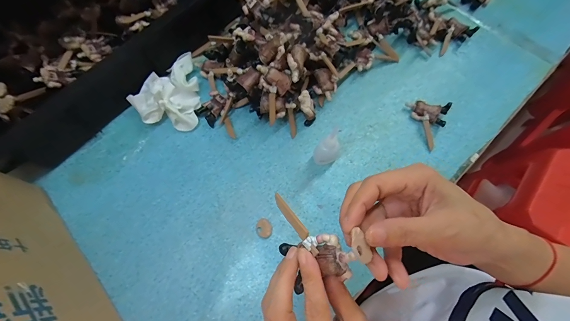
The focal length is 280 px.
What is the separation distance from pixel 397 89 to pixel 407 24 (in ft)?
0.339

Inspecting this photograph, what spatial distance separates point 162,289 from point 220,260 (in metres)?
0.075

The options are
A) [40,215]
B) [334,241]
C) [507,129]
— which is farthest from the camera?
[507,129]

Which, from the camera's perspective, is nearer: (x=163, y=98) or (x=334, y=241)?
(x=334, y=241)

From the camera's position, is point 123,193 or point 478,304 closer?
point 478,304

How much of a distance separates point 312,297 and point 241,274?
17.9 cm

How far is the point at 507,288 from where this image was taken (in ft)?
0.855

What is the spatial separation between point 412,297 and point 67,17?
0.718m

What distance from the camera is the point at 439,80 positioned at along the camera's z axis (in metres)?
0.455

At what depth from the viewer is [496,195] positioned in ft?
3.755

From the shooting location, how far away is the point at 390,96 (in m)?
0.447

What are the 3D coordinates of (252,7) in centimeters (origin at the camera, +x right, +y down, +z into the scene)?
(-4.7, -22.2, 40.9)

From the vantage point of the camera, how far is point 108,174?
39.8 centimetres

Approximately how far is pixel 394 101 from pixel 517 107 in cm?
19.3

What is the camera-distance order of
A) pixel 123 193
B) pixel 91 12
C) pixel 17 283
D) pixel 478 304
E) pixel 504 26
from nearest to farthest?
pixel 17 283, pixel 478 304, pixel 123 193, pixel 91 12, pixel 504 26

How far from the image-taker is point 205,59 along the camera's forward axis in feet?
1.482

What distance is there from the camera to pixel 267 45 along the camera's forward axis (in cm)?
36.6

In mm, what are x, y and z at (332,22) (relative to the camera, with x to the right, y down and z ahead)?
(74, -214, 439)

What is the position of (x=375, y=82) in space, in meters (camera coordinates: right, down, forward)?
(0.146, -0.126, 0.455)

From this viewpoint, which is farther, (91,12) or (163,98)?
(91,12)

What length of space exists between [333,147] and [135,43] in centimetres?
33.6

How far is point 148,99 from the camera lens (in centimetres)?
40.8

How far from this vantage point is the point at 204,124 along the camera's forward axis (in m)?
0.423
